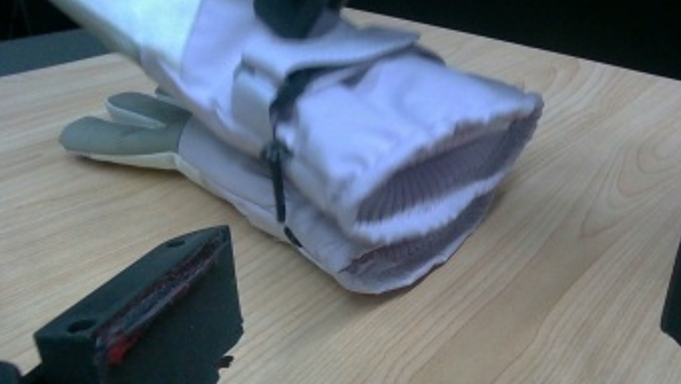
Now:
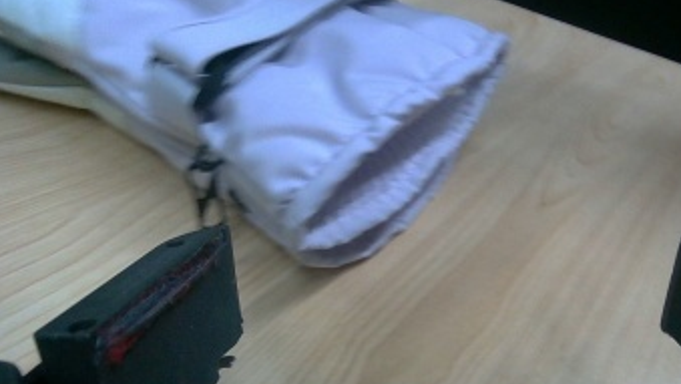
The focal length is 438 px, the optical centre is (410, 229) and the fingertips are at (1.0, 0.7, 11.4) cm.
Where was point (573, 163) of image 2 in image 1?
[615, 195]
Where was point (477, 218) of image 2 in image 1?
[516, 250]
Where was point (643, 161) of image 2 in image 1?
out of view
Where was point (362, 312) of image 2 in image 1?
[404, 339]
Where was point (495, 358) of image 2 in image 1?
[532, 383]
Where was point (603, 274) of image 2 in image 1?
[647, 301]
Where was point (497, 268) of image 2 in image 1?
[535, 297]
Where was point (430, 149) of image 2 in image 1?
[467, 188]
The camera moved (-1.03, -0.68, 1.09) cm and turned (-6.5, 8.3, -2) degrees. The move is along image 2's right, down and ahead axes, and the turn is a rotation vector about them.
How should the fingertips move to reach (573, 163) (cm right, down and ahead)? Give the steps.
Match in image 1: (615, 195)
Lens distortion: small
With the camera's turn undone = (615, 195) rotated by (6.5, -8.3, 2) degrees = (546, 153)
Shift in x = 546 - 573 = -27 px
Pixels from centre = 546 - 410 = 136 px
Depth = (focal length * move right - pixels from centre * move ahead) / shift = (438 * (-1.03) - 136 * 1.09) / (-27) = (-451.14 - 148.24) / (-27) = -599.38 / (-27) = 22.2 cm
Right of the camera = (x - centre x) * depth / focal length = (573 - 410) * 22.2 / 438 = 8.3 cm
Down from the camera = (y - centre y) * depth / focal length = (163 - 229) * 22.2 / 438 = -3.3 cm
From the fingertips = (right, down, depth) - fingertips = (8.3, -3.3, 22.2) - (1.0, 0.7, 11.4) = (7.3, -4.0, 10.8) cm
Between the fingers? no
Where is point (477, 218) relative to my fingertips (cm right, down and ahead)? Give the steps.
Match in image 1: (516, 250)
Lens distortion: small
With the camera's turn undone = (516, 250) rotated by (6.5, -8.3, 2) degrees = (451, 203)
Shift in x = 451 - 477 = -26 px
Pixels from centre = 451 - 410 = 41 px
Depth = (focal length * move right - pixels from centre * move ahead) / shift = (438 * (-1.03) - 41 * 1.09) / (-26) = (-451.14 - 44.69) / (-26) = -495.83 / (-26) = 19.1 cm
Right of the camera = (x - centre x) * depth / focal length = (477 - 410) * 19.1 / 438 = 2.9 cm
Down from the camera = (y - centre y) * depth / focal length = (218 - 229) * 19.1 / 438 = -0.5 cm
From the fingertips = (right, down, depth) - fingertips = (2.9, -0.5, 19.1) - (1.0, 0.7, 11.4) = (1.9, -1.2, 7.7) cm
Between the fingers? no
